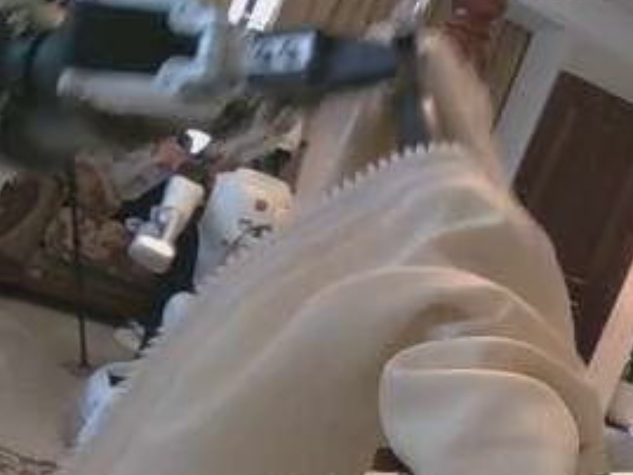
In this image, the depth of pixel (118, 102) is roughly 0.302m.
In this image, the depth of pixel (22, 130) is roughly 0.357m.
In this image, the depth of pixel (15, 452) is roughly 2.580m.
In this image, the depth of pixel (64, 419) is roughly 2.918m.
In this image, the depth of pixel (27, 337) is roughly 3.572m.
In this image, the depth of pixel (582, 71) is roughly 5.100m.
